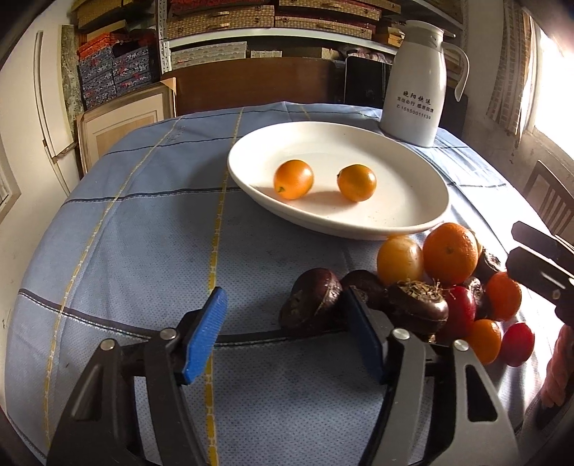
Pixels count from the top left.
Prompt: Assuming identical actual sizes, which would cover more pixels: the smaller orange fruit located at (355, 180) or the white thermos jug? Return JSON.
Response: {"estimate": "the smaller orange fruit"}

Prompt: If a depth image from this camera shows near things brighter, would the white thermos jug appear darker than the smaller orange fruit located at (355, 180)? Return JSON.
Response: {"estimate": "yes"}

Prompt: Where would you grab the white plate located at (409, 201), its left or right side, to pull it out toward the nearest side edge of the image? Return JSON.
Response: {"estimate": "right"}

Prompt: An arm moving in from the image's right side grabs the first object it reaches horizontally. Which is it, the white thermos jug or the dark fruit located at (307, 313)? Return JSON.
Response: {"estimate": "the white thermos jug"}

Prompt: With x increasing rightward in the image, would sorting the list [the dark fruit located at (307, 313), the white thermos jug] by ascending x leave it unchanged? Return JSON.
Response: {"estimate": "yes"}

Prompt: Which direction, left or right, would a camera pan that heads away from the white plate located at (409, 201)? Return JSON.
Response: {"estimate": "left"}

